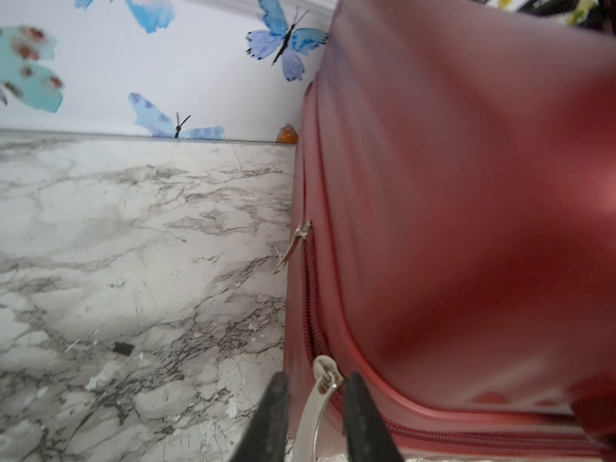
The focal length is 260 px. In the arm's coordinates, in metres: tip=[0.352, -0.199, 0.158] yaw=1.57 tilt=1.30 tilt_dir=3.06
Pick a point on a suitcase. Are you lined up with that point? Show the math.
Suitcase: pixel (422, 132)
Going straight down, the gripper lands at: (255, 456)
Error right in the image ≈ 0.026 m
Error up in the image ≈ 0.068 m
Image right, in the arm's axes = (cos(yaw), sin(yaw)) = (cos(1.57), sin(1.57)) = (0.001, 1.000)
Image up, in the arm's axes = (-sin(yaw), cos(yaw)) = (-1.000, 0.001)
Move = error right × image right + error up × image up = 0.026 × (0.001, 1.000) + 0.068 × (-1.000, 0.001) = (-0.068, 0.026) m
Goal = tip + move = (0.352, -0.199) + (-0.068, 0.026) = (0.284, -0.173) m
Distance to move = √((-0.068)² + 0.026²) = 0.073 m
Lined up (within 0.02 m)? 0.073 ≥ 0.02, so no
